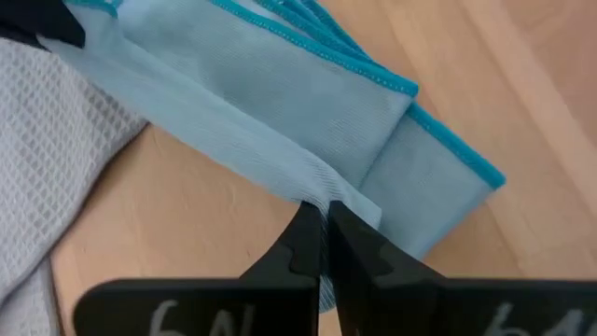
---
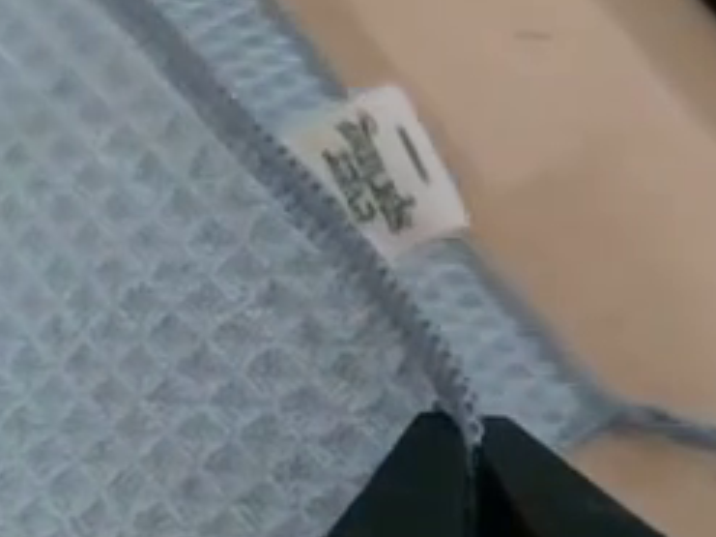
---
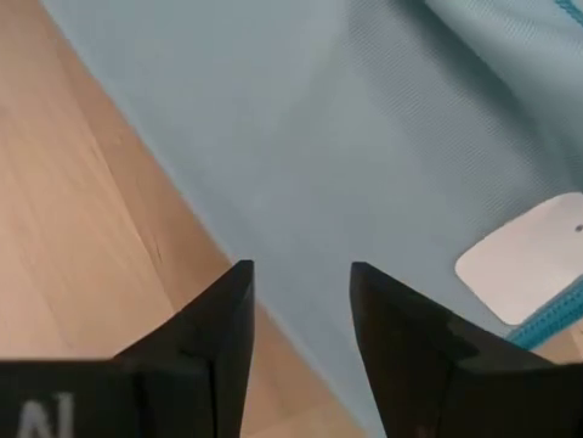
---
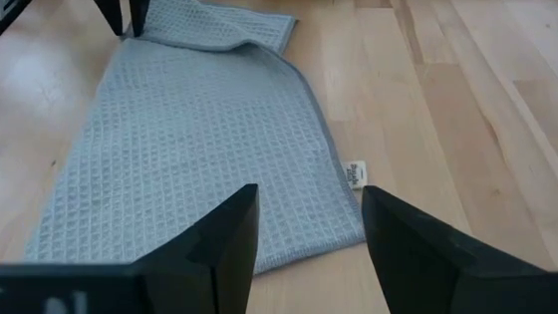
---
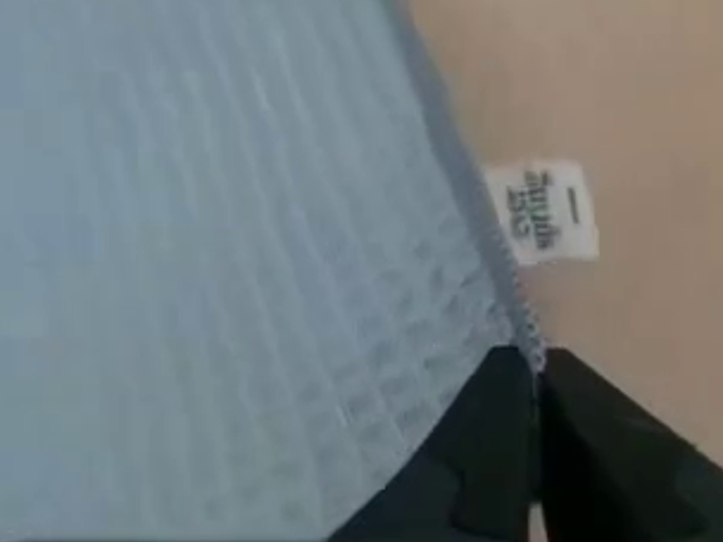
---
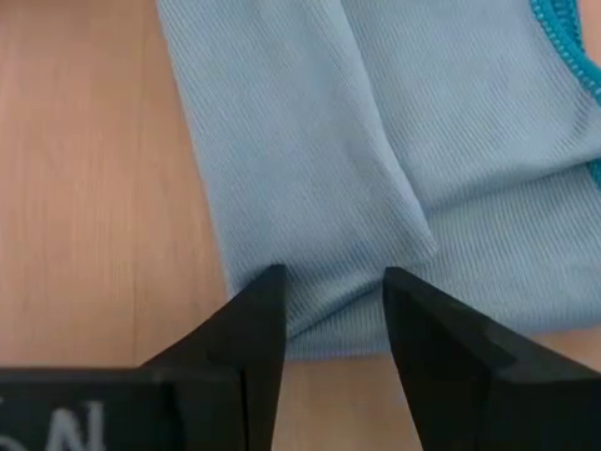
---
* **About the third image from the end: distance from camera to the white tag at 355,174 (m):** 0.258
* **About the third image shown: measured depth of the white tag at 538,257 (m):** 0.156
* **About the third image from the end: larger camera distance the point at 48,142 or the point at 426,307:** point at 48,142
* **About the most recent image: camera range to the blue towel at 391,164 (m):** 0.109
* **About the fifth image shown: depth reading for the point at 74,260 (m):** 0.184
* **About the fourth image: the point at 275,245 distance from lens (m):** 0.223
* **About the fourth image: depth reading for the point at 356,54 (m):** 0.348
